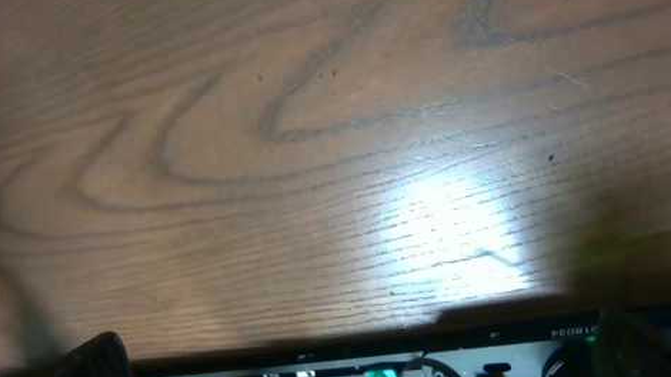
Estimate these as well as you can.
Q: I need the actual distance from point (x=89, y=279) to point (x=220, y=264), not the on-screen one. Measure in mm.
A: 145 millimeters
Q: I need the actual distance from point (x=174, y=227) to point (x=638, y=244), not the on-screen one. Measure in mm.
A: 307 millimeters
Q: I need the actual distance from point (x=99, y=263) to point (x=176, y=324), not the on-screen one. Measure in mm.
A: 86 millimeters
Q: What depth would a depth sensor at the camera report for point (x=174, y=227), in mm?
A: 357 millimeters
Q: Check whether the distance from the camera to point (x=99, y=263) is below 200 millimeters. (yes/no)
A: No
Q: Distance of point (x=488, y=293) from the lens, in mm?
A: 282 millimeters
